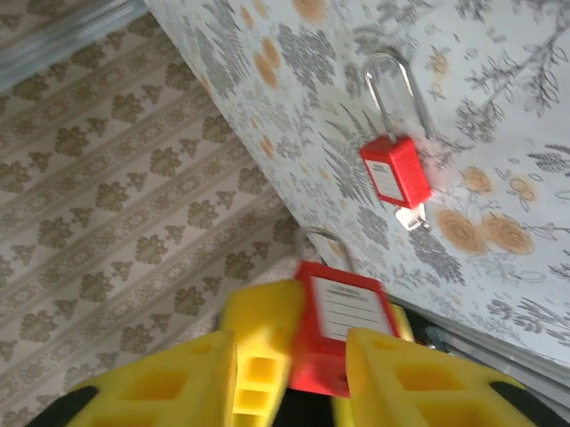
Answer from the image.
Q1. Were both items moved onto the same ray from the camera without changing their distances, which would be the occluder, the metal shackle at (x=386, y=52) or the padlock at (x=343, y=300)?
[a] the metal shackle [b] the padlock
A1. [b] the padlock

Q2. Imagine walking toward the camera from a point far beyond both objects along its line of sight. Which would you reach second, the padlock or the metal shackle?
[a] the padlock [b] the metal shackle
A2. [a] the padlock

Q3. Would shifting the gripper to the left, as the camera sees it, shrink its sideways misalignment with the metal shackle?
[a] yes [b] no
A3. [b] no

